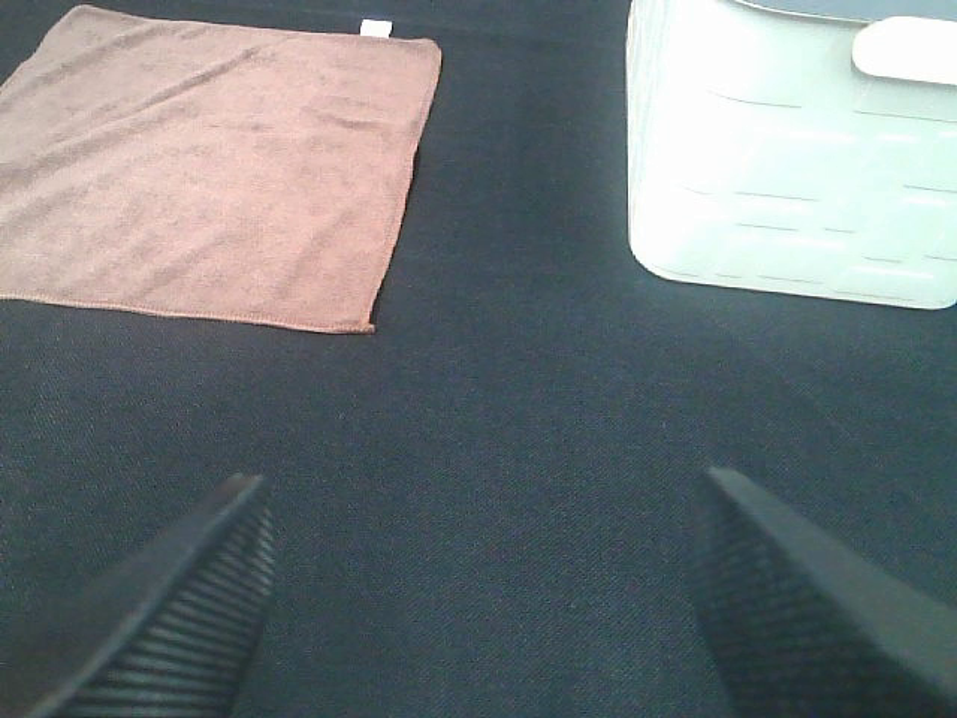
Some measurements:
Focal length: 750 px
How should the TCP move, along its own three axes, to reach the towel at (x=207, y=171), in centimeters? Format: JSON Positive means right and up and forward.
Answer:
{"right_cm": -16, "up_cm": 0, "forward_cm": 37}
